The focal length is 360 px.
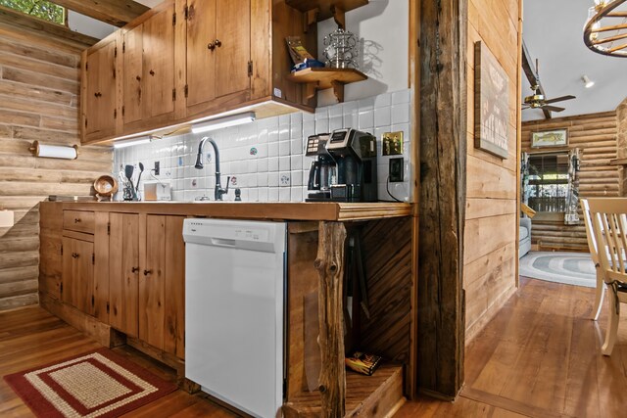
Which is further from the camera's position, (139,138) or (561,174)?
(561,174)

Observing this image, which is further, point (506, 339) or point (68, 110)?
point (68, 110)

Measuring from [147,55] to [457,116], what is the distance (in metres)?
2.35

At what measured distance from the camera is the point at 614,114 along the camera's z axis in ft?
23.5

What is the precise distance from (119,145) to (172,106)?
135cm

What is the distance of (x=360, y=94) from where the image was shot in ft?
6.56

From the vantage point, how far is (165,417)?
1.58m

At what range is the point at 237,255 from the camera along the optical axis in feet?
4.81

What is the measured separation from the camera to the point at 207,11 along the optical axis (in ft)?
7.47

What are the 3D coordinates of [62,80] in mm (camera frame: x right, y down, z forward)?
(-2396, -1224, 3393)

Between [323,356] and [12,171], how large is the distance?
11.0 feet

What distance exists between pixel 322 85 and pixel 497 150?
1.55 m

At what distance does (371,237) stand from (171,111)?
5.62 ft

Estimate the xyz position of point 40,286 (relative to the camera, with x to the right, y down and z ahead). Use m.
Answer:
(-2.49, 0.71, 3.24)

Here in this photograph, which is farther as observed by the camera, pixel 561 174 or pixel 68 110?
pixel 561 174

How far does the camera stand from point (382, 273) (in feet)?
6.05

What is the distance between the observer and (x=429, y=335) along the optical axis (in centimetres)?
178

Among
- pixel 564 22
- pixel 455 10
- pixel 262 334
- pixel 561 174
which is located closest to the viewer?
pixel 262 334

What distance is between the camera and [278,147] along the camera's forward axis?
7.68 feet

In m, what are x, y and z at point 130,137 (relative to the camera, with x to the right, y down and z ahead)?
(-1.63, -0.64, 3.18)

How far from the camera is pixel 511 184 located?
3.51 m

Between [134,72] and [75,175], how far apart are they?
4.40 ft

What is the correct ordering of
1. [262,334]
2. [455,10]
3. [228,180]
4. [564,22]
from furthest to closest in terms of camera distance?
1. [564,22]
2. [228,180]
3. [455,10]
4. [262,334]
